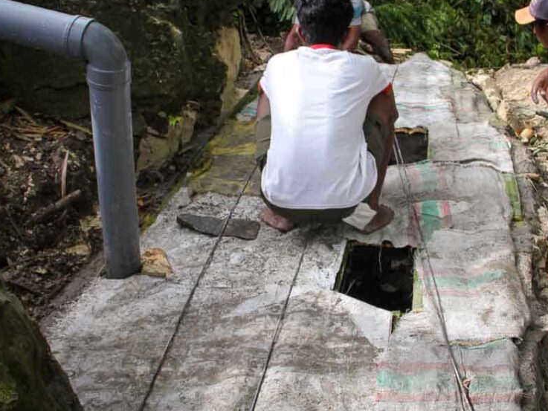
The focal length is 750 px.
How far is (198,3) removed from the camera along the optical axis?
16.5ft

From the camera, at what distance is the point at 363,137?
3.47m

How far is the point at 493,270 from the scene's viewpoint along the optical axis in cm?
321

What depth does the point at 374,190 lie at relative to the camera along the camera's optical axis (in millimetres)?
3564

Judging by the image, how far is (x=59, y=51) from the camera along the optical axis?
2.71 metres

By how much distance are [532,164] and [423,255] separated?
4.66 feet

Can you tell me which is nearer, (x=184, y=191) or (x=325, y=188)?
(x=325, y=188)

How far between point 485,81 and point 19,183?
158 inches

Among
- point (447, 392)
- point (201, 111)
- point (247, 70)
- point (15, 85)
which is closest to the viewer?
point (447, 392)

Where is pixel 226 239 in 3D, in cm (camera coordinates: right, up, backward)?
(-23, -16, -357)

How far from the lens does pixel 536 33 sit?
157 inches

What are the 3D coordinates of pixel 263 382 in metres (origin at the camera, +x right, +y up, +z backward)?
(-0.04, -0.61, -2.58)

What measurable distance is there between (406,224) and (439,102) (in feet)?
6.27

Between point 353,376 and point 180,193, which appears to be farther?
point 180,193

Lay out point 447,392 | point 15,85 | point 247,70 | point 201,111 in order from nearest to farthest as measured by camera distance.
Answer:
point 447,392, point 15,85, point 201,111, point 247,70

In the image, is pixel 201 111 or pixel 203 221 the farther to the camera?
pixel 201 111

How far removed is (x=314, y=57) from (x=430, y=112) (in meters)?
2.01

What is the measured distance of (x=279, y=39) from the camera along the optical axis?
23.2 feet

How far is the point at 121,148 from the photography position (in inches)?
115

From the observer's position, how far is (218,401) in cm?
249

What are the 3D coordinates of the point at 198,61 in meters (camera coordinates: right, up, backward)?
(-0.49, 0.94, -4.91)

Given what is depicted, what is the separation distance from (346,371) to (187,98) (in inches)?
102

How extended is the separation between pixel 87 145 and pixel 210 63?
1314 millimetres
